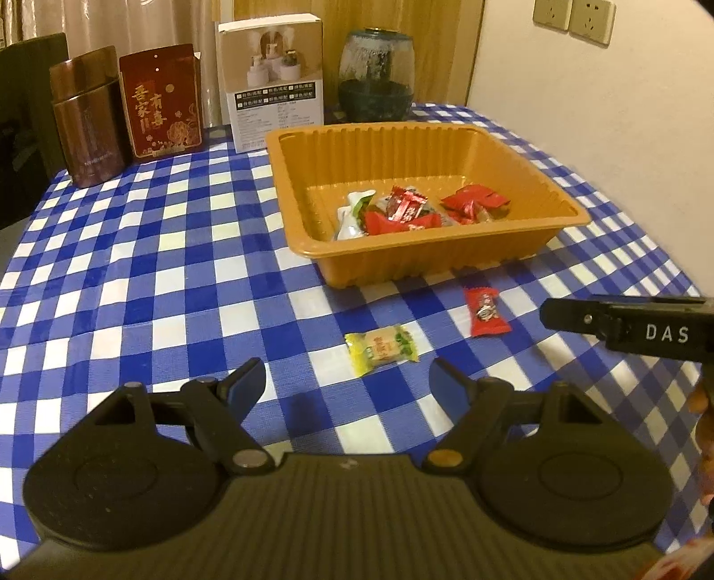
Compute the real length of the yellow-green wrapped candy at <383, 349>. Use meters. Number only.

0.045

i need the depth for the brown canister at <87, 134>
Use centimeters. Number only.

30.9

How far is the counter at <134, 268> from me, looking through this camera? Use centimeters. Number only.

25.7

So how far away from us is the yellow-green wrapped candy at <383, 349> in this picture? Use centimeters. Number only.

21.2

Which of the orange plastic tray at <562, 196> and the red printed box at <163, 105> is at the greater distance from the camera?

red printed box

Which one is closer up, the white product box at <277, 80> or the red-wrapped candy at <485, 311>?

red-wrapped candy

